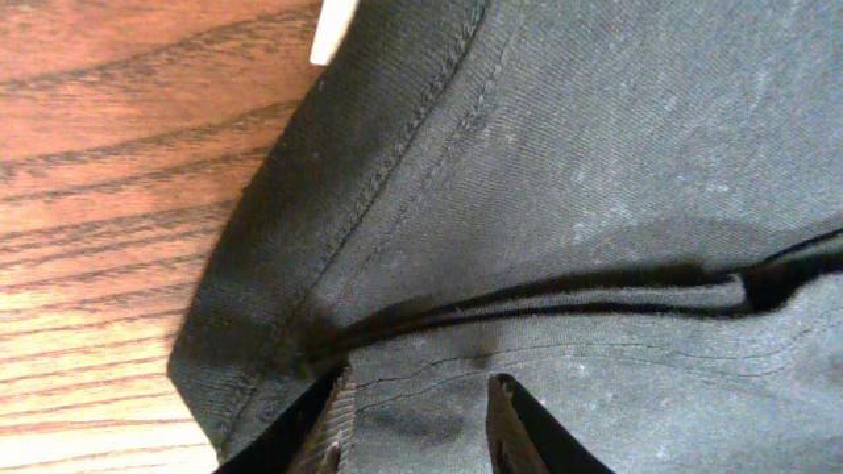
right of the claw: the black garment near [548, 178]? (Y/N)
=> Y.
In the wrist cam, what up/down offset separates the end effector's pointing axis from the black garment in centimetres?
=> 4.4 cm up.
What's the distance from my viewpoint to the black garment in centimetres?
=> 8.9 cm.
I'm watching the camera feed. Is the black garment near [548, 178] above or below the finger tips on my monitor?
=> Above.
